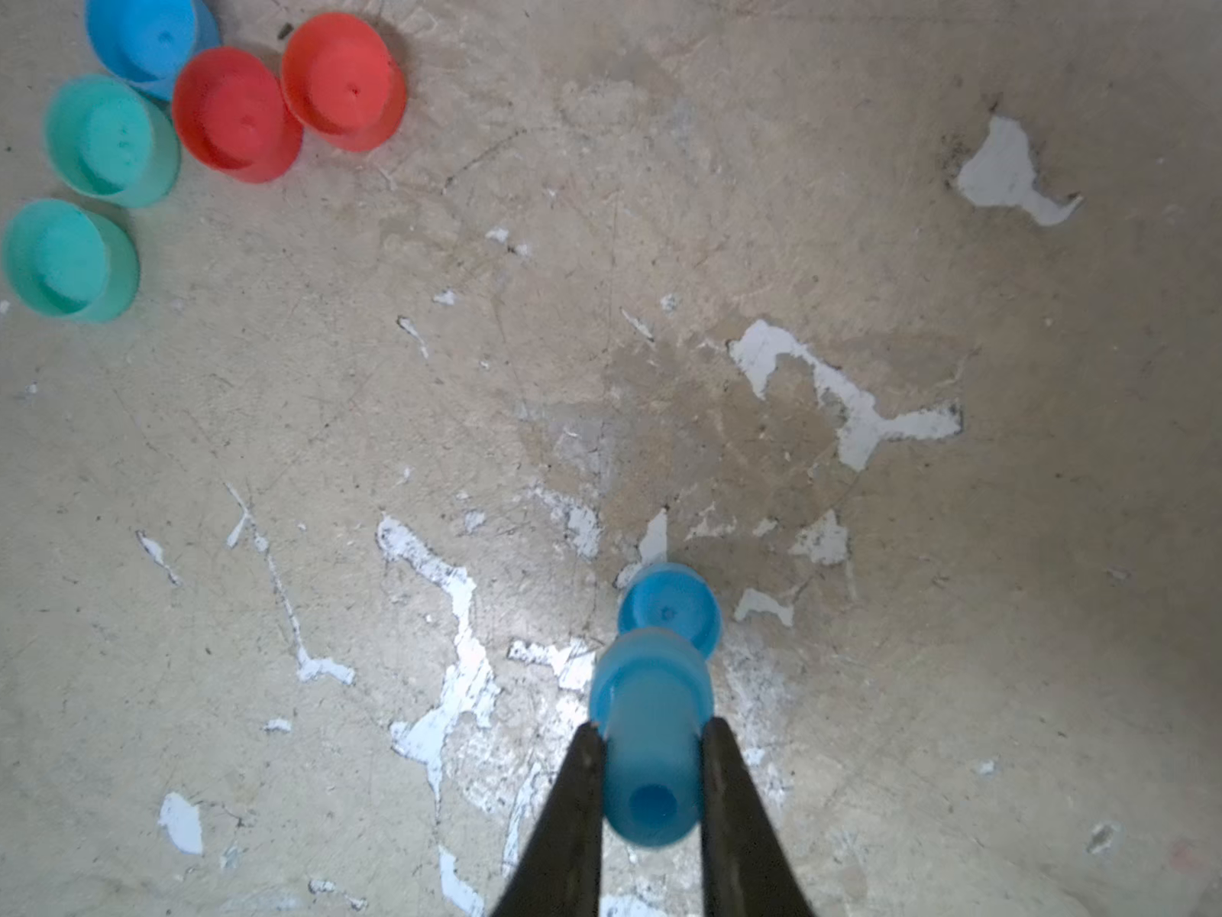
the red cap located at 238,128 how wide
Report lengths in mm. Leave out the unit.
26
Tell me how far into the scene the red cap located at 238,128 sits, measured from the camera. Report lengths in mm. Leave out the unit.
127
